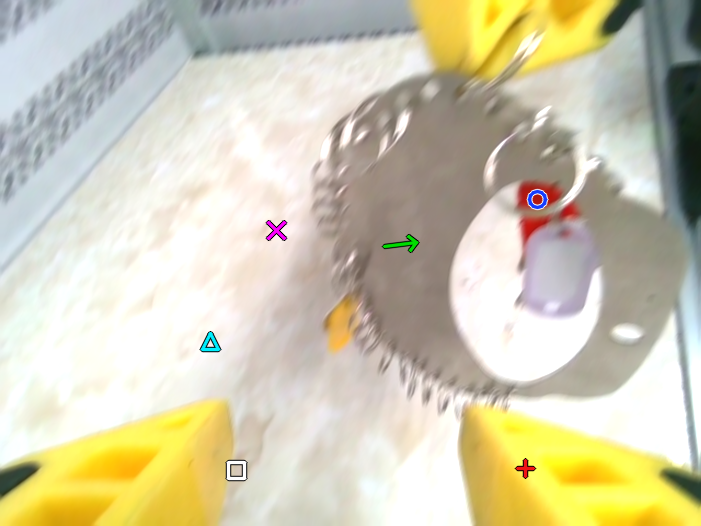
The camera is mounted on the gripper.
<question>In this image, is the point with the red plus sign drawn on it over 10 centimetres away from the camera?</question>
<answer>no</answer>
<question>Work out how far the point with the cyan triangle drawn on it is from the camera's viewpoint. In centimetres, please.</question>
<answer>38.9</answer>
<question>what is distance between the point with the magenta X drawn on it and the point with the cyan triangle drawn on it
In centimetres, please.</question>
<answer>13.3</answer>
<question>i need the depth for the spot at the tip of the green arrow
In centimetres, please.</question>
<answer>13.0</answer>
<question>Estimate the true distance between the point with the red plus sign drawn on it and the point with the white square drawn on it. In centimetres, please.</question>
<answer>29.4</answer>
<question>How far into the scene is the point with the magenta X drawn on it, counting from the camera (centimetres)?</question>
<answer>45.2</answer>
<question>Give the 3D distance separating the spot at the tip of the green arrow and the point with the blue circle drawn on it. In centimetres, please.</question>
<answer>3.6</answer>
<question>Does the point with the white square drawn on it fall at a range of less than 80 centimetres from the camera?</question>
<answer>yes</answer>
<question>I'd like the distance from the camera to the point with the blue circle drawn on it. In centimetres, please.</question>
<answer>12.0</answer>
